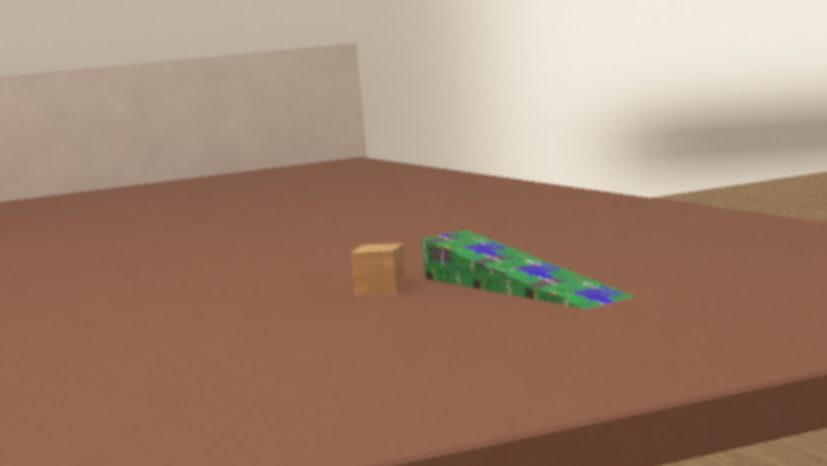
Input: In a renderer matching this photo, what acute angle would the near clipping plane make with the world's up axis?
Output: 9 degrees
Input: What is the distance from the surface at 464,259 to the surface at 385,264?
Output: 0.060 m
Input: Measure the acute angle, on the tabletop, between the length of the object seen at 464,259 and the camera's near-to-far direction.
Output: 34 degrees
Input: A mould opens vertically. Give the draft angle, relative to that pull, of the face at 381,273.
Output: 0 degrees
